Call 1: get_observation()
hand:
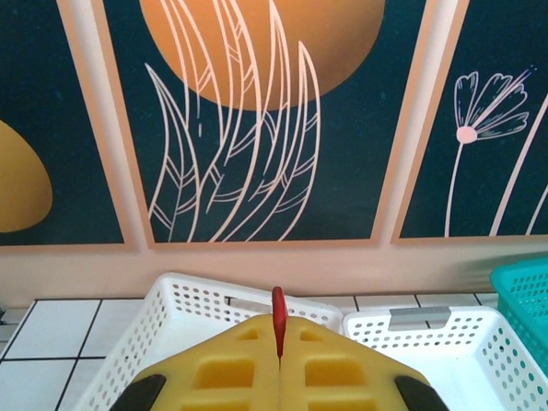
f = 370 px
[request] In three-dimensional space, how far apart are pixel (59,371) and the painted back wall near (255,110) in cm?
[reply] ~41.9 centimetres
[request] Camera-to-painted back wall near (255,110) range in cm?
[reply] ~40.4 centimetres
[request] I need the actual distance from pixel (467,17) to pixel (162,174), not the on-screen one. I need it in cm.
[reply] ~37.2 centimetres
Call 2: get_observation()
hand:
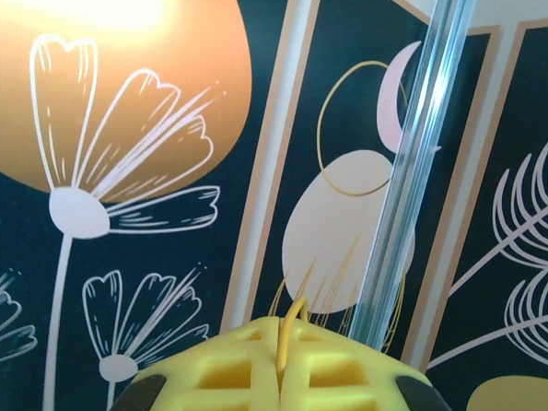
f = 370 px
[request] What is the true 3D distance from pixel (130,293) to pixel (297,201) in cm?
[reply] ~22.1 centimetres
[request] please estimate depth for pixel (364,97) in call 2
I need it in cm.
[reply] ~48.4 centimetres
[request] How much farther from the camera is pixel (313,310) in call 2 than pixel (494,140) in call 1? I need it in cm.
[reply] 8.9 centimetres
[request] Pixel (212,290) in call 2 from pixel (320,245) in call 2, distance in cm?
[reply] ~16.7 centimetres
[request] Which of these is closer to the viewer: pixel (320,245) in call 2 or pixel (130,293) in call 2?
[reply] pixel (130,293) in call 2
